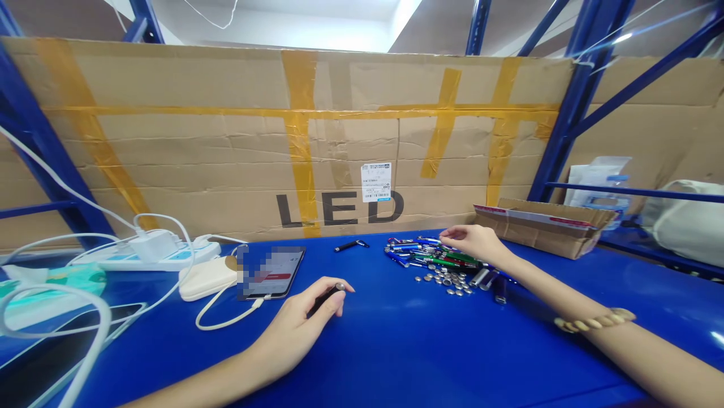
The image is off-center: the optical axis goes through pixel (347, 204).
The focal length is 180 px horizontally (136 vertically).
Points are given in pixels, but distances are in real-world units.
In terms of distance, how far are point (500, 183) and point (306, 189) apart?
0.553 metres

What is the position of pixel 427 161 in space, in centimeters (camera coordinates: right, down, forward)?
(20.0, -14.2, 44.5)

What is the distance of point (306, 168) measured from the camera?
41.9 cm

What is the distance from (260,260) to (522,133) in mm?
749

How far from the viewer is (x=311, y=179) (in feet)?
1.419

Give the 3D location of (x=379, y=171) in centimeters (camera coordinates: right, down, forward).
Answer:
(8.0, -11.0, 44.2)

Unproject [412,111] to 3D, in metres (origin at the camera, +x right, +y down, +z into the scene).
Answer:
(0.147, -0.278, 0.402)

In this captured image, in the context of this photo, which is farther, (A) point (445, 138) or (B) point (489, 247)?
(A) point (445, 138)

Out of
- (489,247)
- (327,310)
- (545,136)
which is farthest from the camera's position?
(545,136)

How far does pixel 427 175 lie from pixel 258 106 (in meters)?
0.436

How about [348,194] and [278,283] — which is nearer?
[278,283]

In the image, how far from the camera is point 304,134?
389mm

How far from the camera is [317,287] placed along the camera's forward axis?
8.04 inches

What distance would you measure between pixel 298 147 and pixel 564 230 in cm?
58.8

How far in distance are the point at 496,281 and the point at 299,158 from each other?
479 mm

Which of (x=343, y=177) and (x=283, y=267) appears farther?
(x=343, y=177)

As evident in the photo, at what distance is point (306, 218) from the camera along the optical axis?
0.477 m

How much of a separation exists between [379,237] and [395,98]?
440 millimetres

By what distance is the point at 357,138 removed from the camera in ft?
1.324

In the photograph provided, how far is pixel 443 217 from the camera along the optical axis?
0.525 metres

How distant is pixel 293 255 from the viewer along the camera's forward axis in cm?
39.0

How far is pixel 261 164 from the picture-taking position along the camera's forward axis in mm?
400

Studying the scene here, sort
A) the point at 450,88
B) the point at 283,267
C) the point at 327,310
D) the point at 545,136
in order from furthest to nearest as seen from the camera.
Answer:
the point at 545,136 > the point at 450,88 > the point at 283,267 > the point at 327,310
